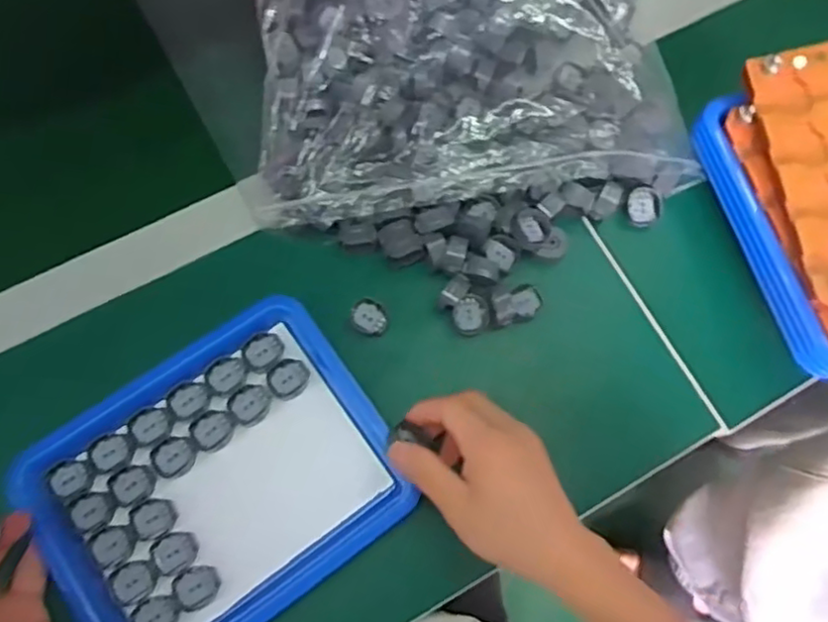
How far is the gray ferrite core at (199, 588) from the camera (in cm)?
43.8
